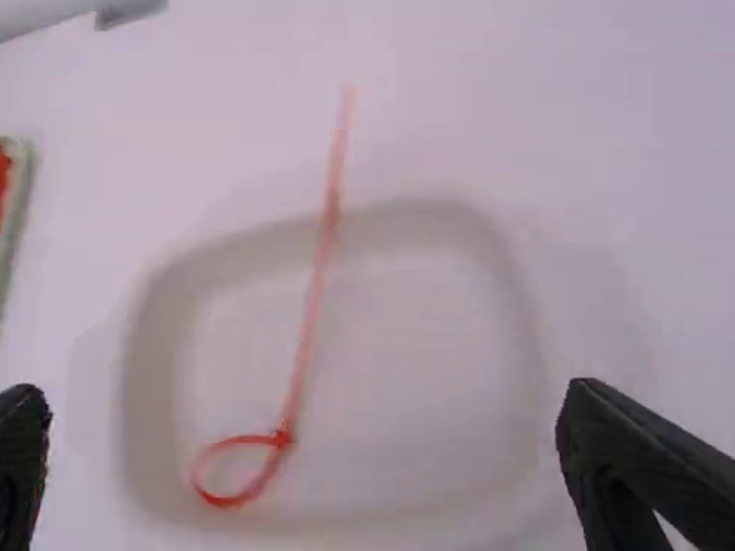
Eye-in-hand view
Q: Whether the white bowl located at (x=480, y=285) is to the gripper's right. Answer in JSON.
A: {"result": true}
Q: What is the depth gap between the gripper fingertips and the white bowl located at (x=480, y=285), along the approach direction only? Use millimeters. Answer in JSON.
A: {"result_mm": 147}
